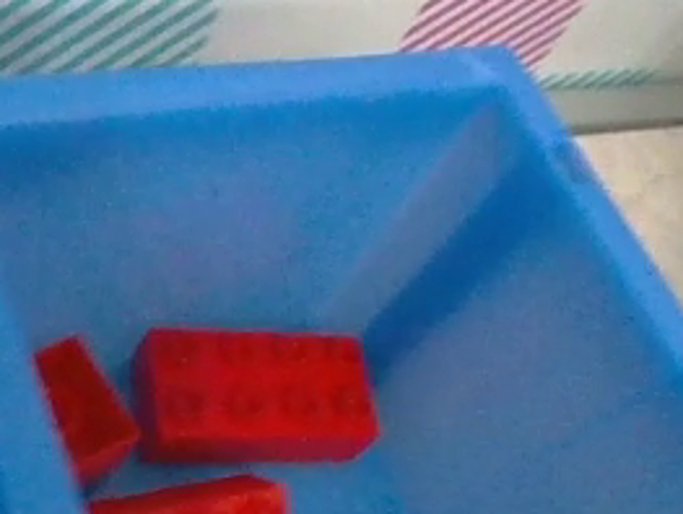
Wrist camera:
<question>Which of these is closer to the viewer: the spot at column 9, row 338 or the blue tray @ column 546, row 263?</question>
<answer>the spot at column 9, row 338</answer>
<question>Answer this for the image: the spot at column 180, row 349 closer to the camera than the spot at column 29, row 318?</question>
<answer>no</answer>
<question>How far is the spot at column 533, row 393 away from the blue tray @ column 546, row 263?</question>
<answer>0.03 m</answer>
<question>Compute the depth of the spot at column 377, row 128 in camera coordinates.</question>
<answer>0.23 m</answer>
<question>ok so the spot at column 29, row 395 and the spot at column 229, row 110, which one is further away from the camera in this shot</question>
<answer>the spot at column 229, row 110</answer>
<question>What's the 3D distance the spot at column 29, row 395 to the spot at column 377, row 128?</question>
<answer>0.11 m</answer>
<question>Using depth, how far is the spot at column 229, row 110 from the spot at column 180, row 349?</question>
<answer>0.09 m</answer>
